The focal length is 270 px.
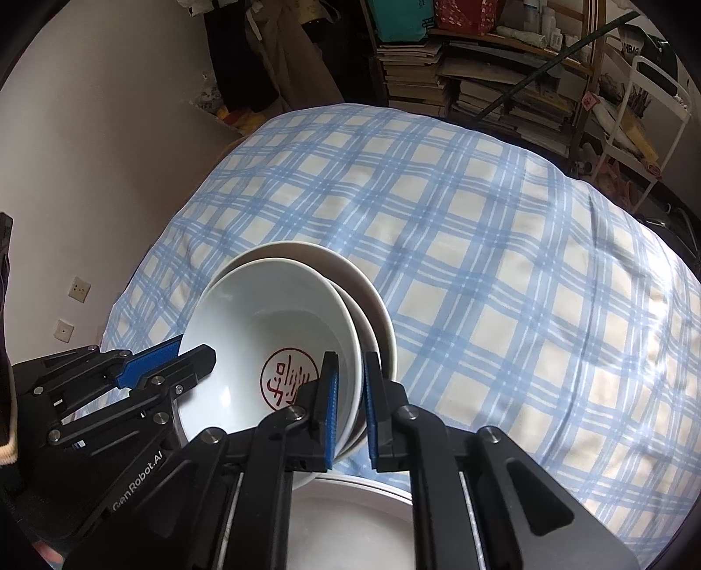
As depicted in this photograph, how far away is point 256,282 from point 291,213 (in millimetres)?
138

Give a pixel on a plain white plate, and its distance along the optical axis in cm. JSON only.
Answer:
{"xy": [351, 518], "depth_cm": 13.8}

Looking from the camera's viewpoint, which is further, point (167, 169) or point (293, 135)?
point (167, 169)

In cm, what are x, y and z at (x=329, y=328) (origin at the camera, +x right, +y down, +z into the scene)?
(-1.0, 1.9, 13.5)

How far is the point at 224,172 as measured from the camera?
356 mm

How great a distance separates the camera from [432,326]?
7.00 inches

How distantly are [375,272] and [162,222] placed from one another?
110.6 centimetres

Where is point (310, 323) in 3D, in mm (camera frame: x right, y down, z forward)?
(-20, 17, 142)

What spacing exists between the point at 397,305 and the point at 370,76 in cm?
92.8

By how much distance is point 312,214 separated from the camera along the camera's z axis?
0.814ft

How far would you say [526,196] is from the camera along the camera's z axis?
0.20m

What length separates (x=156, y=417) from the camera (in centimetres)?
7.6

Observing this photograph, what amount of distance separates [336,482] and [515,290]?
17.4cm

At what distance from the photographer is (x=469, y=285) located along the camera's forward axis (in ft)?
0.60

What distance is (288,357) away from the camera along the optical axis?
150 mm

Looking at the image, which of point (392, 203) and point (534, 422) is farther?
point (392, 203)

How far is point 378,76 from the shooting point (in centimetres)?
69.7

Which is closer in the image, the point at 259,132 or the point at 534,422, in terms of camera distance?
the point at 534,422
